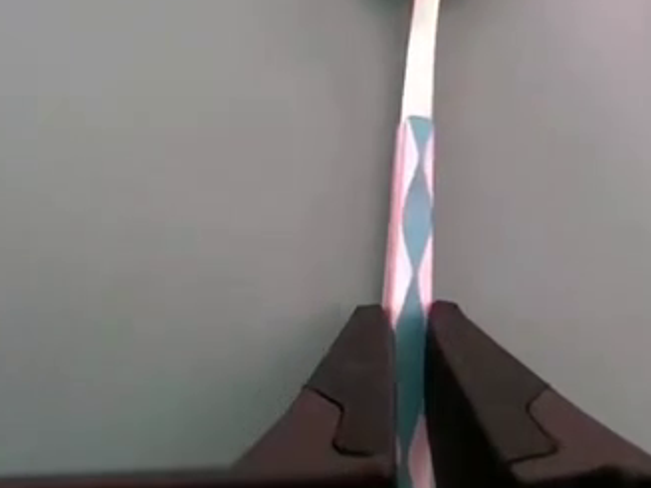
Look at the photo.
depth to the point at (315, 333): 4.4in.
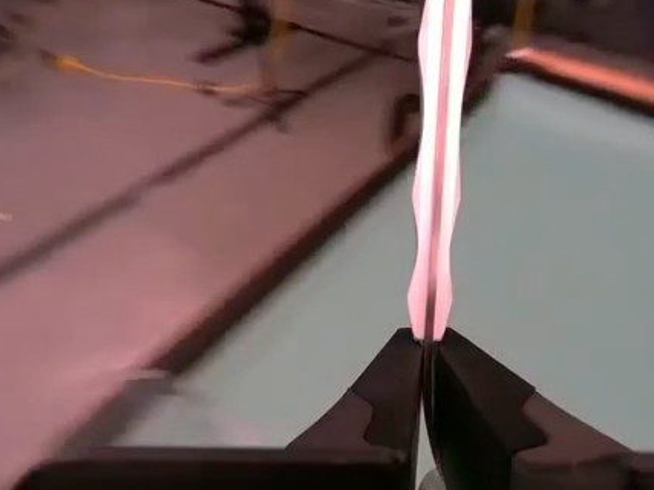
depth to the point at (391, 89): 100.0in.
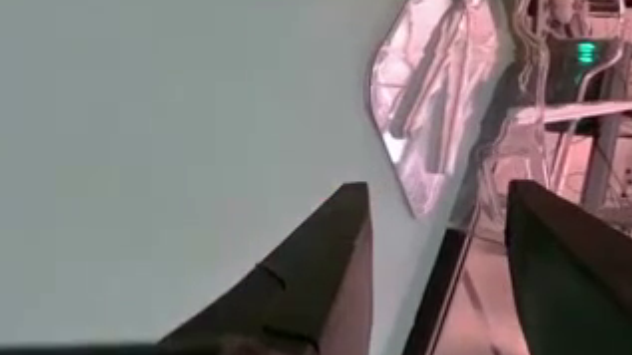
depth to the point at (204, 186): 10.7in.
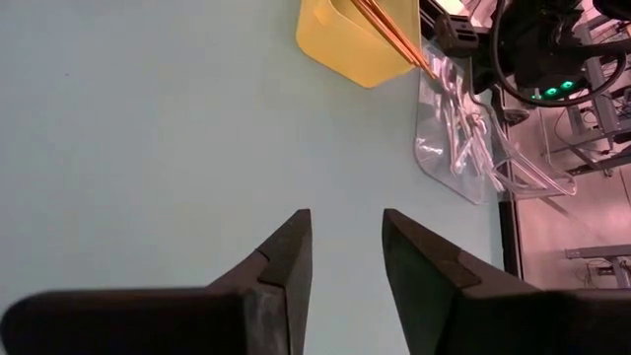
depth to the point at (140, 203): 8.2in.
